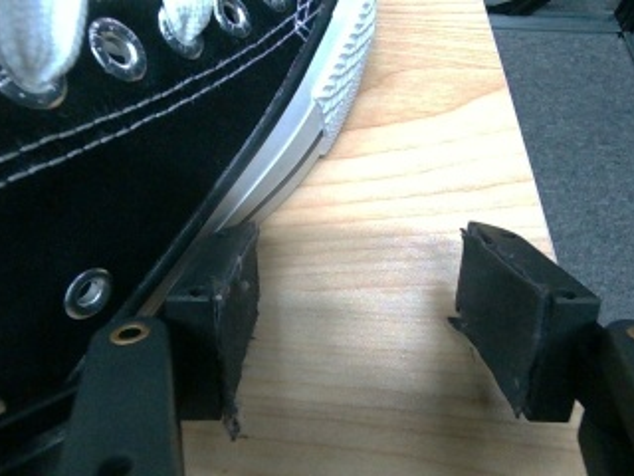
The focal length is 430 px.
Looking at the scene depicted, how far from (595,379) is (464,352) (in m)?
0.04

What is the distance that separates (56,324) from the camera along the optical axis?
0.06m

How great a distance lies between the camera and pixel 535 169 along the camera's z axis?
89.4 centimetres

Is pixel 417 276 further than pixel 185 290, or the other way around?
pixel 417 276

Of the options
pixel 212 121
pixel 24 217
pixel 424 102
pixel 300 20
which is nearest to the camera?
pixel 24 217

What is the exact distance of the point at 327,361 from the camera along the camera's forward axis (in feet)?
0.33

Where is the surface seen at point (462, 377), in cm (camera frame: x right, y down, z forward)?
(3.4, 3.3, 10.0)

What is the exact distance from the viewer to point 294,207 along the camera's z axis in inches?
4.86

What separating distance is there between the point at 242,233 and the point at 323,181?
48 millimetres

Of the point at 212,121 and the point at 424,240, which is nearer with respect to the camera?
the point at 212,121

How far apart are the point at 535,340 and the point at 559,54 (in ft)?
4.10

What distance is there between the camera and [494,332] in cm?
8.0

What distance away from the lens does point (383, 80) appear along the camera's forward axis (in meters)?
0.15

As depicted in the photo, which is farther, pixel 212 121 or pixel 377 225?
pixel 377 225

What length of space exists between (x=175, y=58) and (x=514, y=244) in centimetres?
7.2

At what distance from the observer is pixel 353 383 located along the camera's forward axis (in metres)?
0.10

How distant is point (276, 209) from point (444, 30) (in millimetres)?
102

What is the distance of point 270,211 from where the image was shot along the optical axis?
0.12 m

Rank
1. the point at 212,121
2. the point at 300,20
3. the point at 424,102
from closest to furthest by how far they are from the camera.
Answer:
the point at 212,121
the point at 300,20
the point at 424,102

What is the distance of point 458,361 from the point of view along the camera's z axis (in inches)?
4.00

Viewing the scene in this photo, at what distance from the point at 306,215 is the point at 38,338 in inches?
2.94

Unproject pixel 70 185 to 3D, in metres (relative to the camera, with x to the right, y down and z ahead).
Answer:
(-0.035, -0.007, 0.060)

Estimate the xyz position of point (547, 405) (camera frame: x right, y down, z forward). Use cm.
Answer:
(3.8, 2.8, 7.1)
